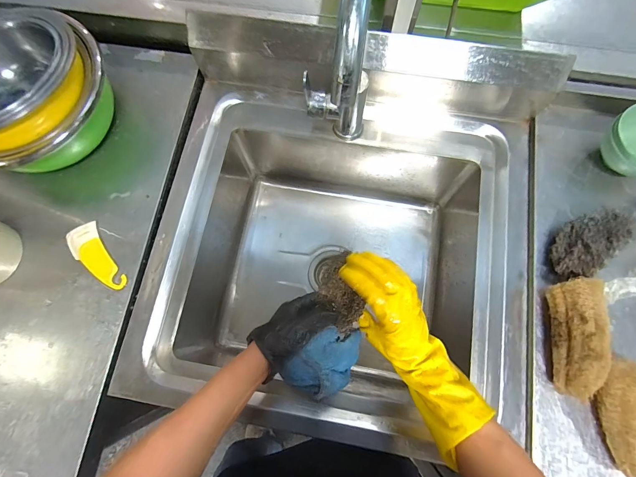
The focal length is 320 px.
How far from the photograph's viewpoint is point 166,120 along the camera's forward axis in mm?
573

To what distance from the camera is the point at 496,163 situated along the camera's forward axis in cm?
55.2

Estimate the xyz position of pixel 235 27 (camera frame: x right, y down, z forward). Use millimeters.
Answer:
(-134, -342, 519)

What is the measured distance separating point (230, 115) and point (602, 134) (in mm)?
634

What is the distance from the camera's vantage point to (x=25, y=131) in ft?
1.471

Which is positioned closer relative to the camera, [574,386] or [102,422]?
[574,386]

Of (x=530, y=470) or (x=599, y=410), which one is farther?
(x=599, y=410)

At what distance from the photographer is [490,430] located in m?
0.334

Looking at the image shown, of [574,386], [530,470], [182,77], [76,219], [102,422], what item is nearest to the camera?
[530,470]

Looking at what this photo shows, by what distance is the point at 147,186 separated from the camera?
0.540 meters

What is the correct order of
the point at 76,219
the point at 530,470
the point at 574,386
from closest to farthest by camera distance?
the point at 530,470
the point at 574,386
the point at 76,219

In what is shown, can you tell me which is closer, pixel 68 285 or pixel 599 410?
pixel 599 410

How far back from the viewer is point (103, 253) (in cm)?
51.1

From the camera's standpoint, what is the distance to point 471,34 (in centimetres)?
53.8

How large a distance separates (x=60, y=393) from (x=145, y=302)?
0.168 m

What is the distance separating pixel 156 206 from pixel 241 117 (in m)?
0.220

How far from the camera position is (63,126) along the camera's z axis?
46.5cm

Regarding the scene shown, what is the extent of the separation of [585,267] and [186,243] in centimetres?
60.9

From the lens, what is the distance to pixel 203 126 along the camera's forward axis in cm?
58.1

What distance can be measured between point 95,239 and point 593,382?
0.743 meters

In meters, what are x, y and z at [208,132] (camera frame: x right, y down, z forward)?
(-0.200, -0.192, 0.579)

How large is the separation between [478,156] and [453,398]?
39.7cm

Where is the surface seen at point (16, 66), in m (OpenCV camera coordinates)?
(-0.485, -0.276, 0.510)
